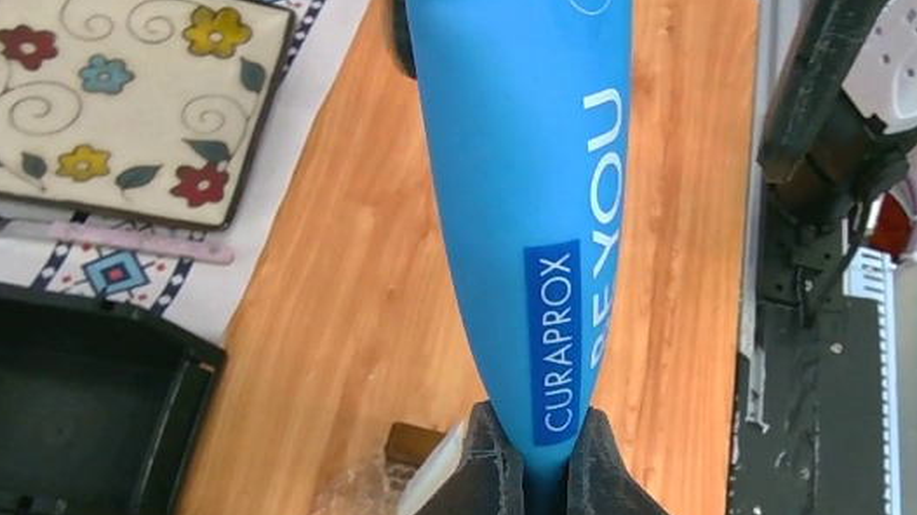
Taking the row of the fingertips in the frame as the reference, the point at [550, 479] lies below it.
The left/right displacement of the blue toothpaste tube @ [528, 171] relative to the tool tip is 0.2 cm left.
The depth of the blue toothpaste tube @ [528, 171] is 9.2 cm.
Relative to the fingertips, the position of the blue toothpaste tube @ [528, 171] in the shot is higher.
